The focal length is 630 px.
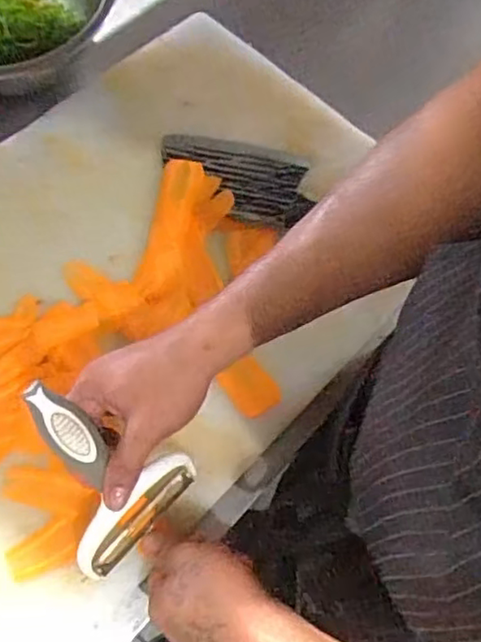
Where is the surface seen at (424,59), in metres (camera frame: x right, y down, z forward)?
(0.465, -0.663, 1.607)

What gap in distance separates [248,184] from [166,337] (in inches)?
9.87

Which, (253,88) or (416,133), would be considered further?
(253,88)

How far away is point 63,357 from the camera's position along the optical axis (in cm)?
54.5

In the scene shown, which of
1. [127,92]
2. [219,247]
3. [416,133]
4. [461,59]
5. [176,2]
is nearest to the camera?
[416,133]

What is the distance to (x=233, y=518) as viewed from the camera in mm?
534

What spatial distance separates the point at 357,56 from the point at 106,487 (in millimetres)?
1343

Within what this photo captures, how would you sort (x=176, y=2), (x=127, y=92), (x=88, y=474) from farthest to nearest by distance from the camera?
(x=176, y=2)
(x=127, y=92)
(x=88, y=474)

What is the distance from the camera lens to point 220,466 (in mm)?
527

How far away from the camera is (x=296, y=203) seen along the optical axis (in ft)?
2.068

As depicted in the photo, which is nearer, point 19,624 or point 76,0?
point 19,624

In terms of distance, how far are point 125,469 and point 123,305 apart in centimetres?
18.4

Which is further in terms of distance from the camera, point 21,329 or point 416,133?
point 21,329

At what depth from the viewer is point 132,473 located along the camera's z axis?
44.1 centimetres

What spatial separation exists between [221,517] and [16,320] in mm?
248

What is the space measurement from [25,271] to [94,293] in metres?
0.071

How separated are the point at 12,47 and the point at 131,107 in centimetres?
13.9

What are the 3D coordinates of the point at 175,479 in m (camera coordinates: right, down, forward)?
(-0.053, 0.126, 0.505)

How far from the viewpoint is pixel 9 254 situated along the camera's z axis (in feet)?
1.927

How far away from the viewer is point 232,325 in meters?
0.435

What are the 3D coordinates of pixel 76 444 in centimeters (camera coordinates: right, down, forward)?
(-11.3, 8.5, 43.0)

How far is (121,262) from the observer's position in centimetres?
60.1

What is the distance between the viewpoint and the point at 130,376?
17.29 inches
